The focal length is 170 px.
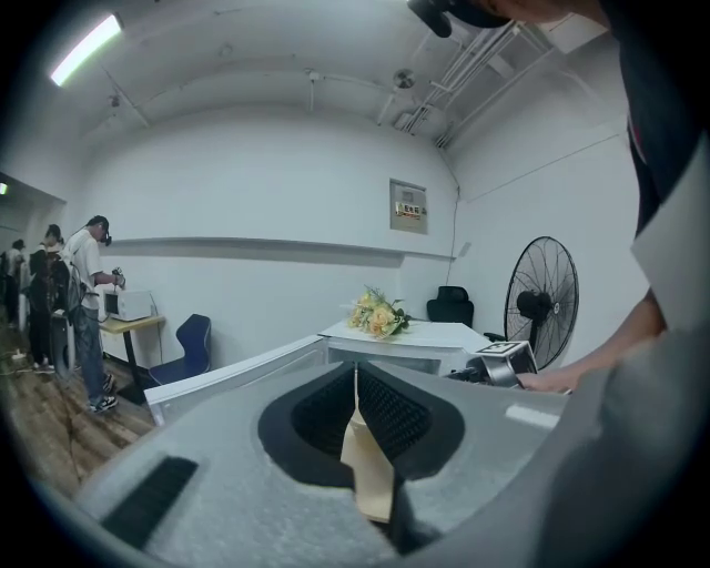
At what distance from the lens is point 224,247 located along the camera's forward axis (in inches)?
49.49

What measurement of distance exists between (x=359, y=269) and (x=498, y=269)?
132.1 centimetres

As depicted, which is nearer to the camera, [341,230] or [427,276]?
[341,230]

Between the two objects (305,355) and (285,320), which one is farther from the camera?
(285,320)

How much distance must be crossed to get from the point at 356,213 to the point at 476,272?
4.455 feet

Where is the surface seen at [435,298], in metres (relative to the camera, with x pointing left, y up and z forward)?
(-0.868, -0.195, 1.699)

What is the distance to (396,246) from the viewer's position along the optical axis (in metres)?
1.536

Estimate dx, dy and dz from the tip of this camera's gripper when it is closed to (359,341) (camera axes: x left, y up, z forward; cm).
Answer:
(-0.4, -9.1, 27.8)

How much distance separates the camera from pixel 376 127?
151.4 cm

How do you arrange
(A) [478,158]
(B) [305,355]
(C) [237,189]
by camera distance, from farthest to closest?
1. (A) [478,158]
2. (C) [237,189]
3. (B) [305,355]

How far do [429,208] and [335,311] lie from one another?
147.3cm

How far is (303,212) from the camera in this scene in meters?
1.333

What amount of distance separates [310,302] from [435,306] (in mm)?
1210

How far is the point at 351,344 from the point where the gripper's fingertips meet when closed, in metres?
0.304

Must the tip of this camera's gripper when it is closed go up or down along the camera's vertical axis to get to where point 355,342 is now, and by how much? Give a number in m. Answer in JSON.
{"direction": "down", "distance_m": 0.095}

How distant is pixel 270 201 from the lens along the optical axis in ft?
4.144

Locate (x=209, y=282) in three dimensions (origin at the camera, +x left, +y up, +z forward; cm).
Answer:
(130.0, -1.2, 121.8)

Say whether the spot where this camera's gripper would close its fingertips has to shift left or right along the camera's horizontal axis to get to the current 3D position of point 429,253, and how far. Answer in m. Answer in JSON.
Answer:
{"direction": "right", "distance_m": 0.766}

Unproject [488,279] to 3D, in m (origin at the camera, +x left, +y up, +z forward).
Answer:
(-1.303, 0.019, 1.380)

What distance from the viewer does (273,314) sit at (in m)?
1.375

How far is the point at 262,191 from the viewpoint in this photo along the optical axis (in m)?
1.244

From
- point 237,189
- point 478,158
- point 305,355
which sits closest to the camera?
point 305,355

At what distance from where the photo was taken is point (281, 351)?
290 mm

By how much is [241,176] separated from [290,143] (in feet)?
1.851

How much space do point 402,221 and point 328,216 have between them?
2.375 ft

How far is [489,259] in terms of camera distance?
1.368m

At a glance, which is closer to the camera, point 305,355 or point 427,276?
point 305,355
